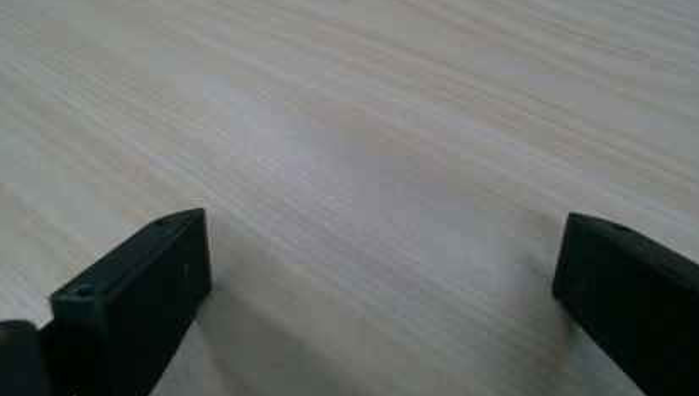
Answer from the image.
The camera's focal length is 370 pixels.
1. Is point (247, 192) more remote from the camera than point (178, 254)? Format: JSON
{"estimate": true}
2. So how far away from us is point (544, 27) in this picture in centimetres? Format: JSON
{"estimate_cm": 14.5}
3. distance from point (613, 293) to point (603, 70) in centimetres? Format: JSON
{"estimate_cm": 10.0}
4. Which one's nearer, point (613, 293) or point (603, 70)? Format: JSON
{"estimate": "point (613, 293)"}
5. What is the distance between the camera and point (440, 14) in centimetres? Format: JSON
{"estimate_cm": 14.8}
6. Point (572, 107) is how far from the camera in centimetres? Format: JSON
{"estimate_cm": 12.8}
